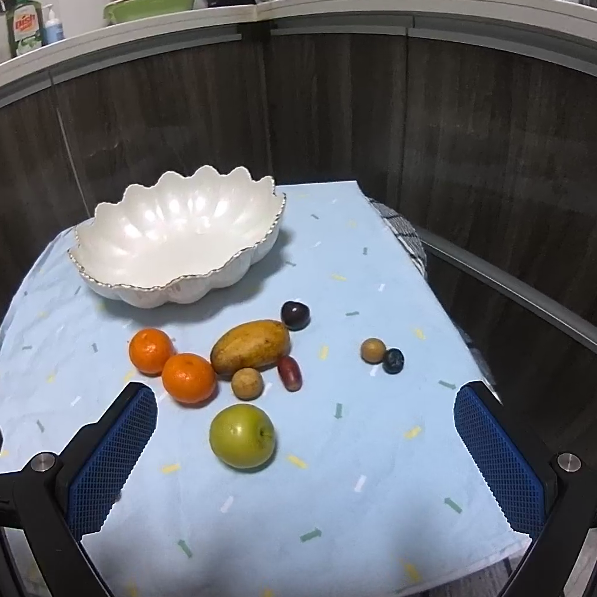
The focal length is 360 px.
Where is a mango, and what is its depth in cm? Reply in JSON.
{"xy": [250, 344], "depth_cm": 30.7}
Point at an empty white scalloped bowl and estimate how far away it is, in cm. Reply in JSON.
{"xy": [112, 239], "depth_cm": 46.7}
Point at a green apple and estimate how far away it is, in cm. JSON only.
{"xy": [241, 436], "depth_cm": 22.9}
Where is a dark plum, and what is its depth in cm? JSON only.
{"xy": [294, 314], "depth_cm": 35.1}
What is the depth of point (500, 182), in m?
0.424
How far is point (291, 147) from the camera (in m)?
0.763
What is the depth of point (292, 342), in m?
0.346
